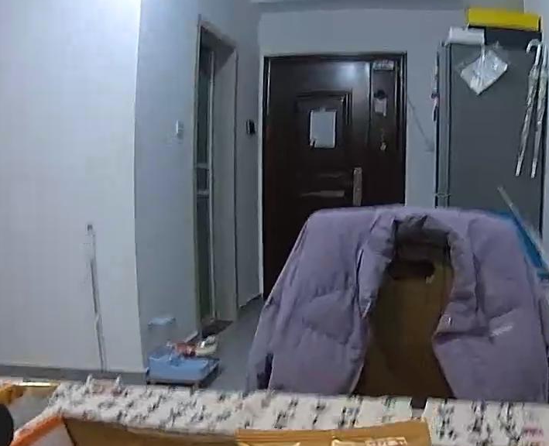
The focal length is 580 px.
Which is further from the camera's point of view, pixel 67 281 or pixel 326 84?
pixel 326 84

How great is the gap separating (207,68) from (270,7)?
1.152 metres

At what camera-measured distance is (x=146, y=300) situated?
285.9 centimetres

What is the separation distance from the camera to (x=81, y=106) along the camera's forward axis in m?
2.774

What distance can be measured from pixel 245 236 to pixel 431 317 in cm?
351.8

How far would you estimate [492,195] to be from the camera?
9.285ft

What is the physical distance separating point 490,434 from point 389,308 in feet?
2.108

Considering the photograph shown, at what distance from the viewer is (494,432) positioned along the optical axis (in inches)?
18.67

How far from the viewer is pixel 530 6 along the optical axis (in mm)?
3064

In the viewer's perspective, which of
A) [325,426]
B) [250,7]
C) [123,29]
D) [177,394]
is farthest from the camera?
[250,7]

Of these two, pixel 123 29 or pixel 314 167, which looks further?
pixel 314 167

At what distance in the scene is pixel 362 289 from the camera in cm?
108.9

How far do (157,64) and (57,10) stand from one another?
0.644 meters

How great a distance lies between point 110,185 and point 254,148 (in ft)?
6.882

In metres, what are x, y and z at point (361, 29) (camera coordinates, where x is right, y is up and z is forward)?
(0.658, 1.625, 4.565)

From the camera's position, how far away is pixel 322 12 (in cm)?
460.4

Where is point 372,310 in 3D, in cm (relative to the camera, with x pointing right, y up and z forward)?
(19.3, -17.3, 112.2)

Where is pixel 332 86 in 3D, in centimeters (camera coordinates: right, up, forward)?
(44.5, 114.5, 468.8)

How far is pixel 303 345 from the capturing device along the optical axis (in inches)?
43.59

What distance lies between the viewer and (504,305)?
1.033m

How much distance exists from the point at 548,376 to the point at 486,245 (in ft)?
0.948

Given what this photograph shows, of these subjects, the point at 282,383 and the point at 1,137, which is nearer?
the point at 282,383

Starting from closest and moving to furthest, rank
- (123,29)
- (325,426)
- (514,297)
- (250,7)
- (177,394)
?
(325,426) → (177,394) → (514,297) → (123,29) → (250,7)
